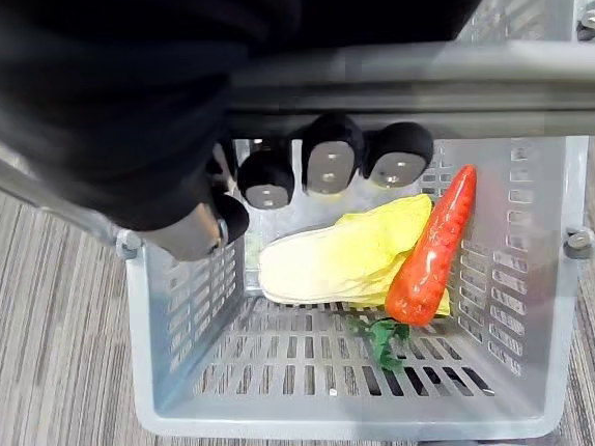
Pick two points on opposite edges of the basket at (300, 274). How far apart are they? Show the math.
Real span ≈ 28.2 cm
Opposite edges: (128, 274), (576, 274)
Span in the image = 576 - 128 = 448 px
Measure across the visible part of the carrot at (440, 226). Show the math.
Real span ≈ 15.4 cm
Opposite edges: (404, 322), (464, 166)
Span in the image = √((464 - 404)² + (322 - 166)²) = 167 px
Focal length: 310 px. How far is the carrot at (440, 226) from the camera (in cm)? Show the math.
Depth = focal length × real span / span in the image = 310 × 15.4 / 167 = 28.6 cm
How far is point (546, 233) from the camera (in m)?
0.20
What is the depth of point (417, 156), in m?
0.08
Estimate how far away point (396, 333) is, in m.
0.29
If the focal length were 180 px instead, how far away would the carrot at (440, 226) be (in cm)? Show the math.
Depth = focal length × real span / span in the image = 180 × 15.4 / 167 = 16.6 cm
